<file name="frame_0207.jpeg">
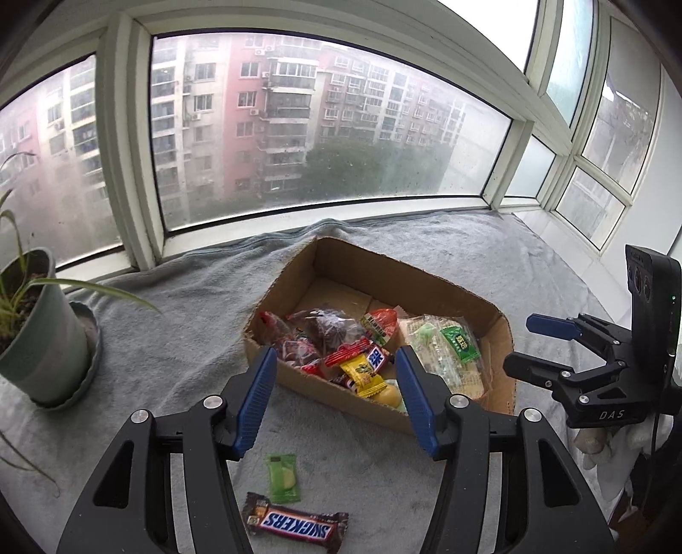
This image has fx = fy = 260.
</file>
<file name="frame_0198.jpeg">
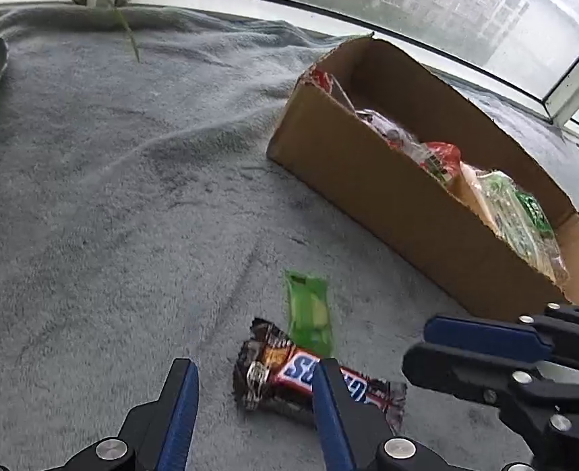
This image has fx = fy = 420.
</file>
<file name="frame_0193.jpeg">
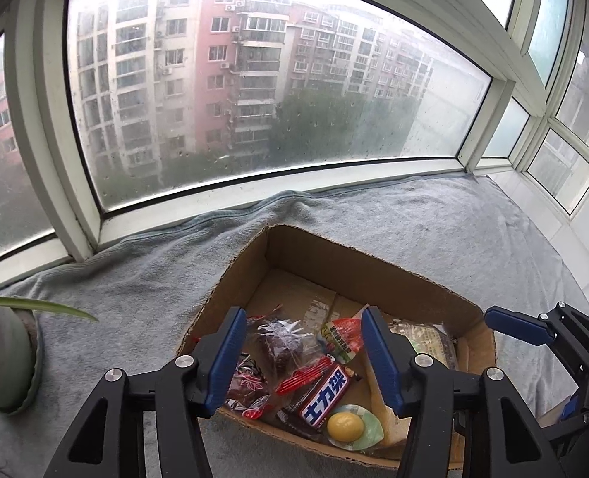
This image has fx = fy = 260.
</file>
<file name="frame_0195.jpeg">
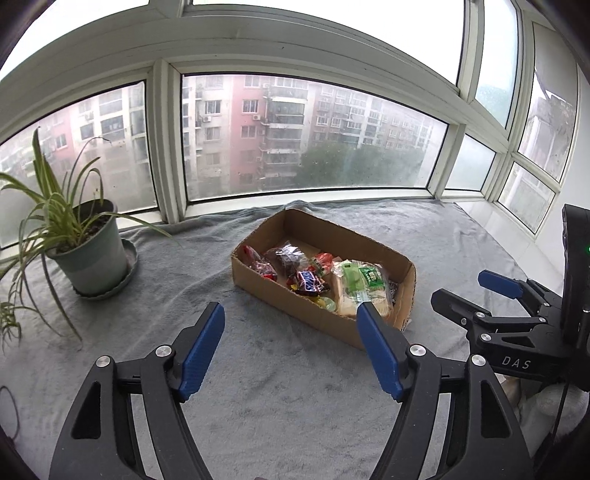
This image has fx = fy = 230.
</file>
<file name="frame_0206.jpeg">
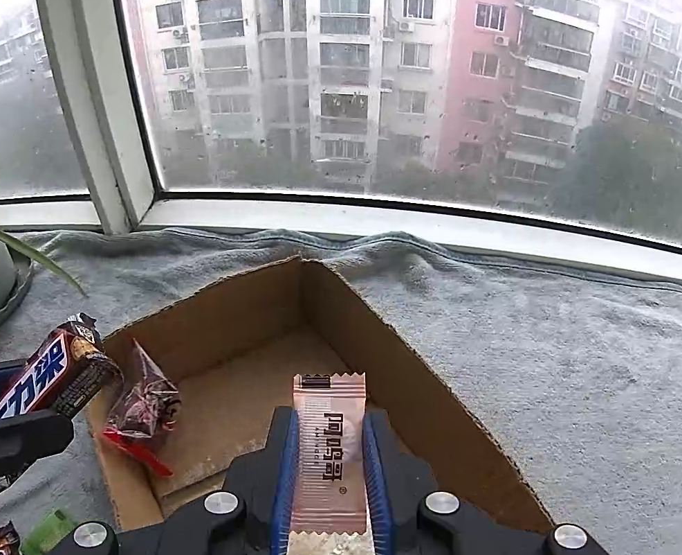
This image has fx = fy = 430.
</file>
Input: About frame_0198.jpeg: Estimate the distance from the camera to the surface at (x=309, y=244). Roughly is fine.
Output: Maybe 23cm.
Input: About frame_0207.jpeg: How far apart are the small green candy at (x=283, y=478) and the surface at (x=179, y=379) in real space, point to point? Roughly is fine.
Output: approx 14cm
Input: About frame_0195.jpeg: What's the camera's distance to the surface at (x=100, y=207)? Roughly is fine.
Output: The camera is 29cm from the surface at (x=100, y=207).
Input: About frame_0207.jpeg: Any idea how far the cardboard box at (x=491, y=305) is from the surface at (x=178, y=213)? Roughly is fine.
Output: They're about 43cm apart.
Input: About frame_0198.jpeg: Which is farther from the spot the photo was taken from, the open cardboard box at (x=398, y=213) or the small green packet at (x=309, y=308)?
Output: The open cardboard box is deeper.
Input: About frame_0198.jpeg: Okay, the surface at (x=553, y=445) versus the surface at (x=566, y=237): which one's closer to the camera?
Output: The closer one is the surface at (x=553, y=445).
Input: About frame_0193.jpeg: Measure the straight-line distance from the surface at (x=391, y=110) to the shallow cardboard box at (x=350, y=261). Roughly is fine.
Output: About 31cm, straight-line.
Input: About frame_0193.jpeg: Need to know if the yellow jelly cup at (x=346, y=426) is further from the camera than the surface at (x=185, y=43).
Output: no
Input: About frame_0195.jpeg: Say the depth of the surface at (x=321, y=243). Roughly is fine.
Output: It's roughly 42cm from the lens.
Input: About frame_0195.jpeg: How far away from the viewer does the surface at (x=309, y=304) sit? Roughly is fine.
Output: Roughly 26cm from the viewpoint.
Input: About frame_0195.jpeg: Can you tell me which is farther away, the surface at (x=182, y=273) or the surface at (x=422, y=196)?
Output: the surface at (x=422, y=196)
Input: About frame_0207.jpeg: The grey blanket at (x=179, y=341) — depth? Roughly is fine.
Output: Around 24cm.
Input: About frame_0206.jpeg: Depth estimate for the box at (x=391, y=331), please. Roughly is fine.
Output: Roughly 24cm.
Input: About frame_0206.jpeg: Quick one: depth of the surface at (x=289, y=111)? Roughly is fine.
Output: Somewhere near 35cm.
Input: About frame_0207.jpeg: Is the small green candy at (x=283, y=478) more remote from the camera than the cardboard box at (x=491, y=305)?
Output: no
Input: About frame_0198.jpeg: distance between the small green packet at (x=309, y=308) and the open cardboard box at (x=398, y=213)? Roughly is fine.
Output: The distance is about 8cm.
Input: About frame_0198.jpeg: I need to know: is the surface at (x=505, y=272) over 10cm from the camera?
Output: yes
